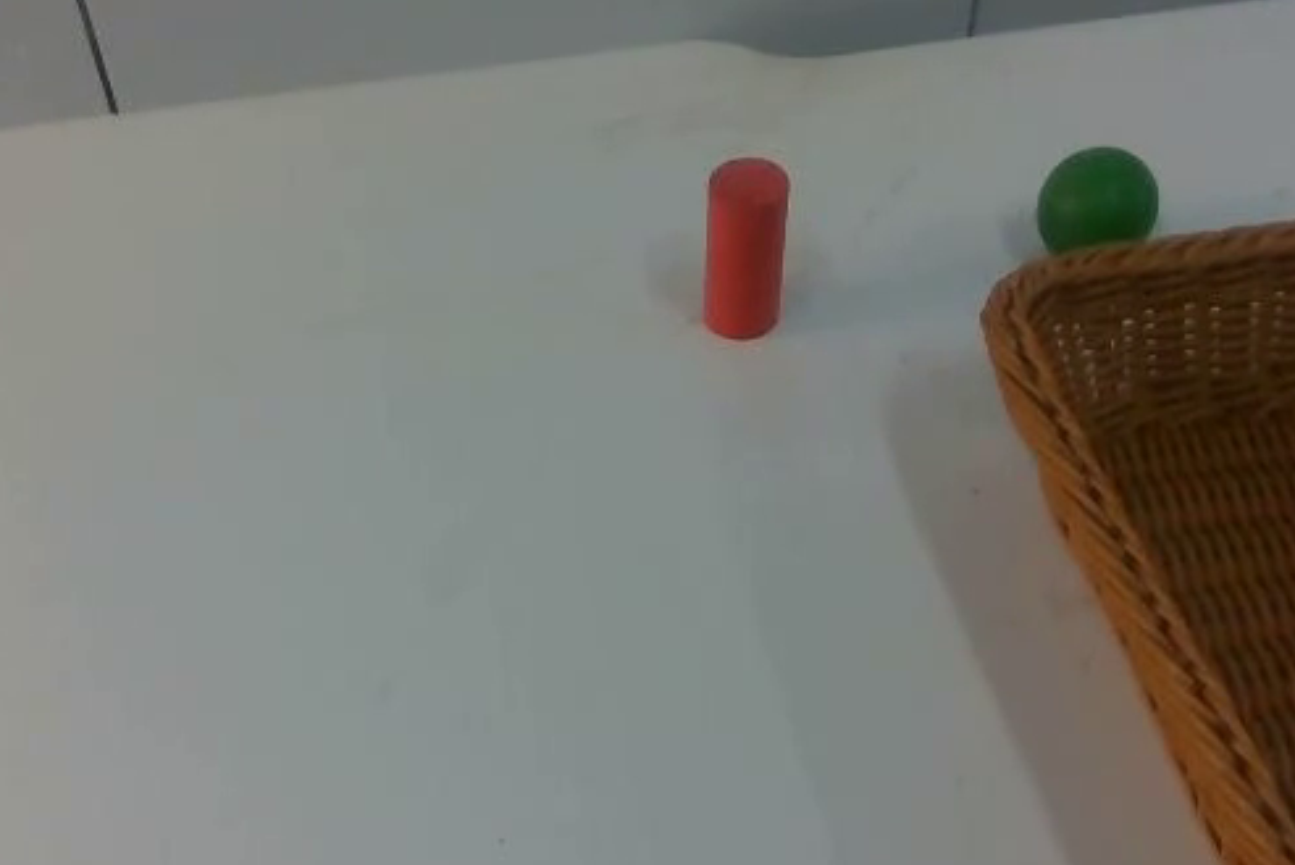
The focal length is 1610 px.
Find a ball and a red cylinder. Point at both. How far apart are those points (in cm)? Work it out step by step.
Ball: at (1096, 198), depth ≈ 62.5 cm
Red cylinder: at (747, 187), depth ≈ 60.0 cm
Difference across the image ≈ 13.7 cm
Depth difference = 62.5 - 60.0 = 2.5 cm
Distance = √(difference across the image² + depth difference²) = √(13.7² + 2.5²) = 13.9 cm
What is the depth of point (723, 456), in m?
0.590
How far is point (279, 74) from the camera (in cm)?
77.1
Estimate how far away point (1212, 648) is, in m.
0.508
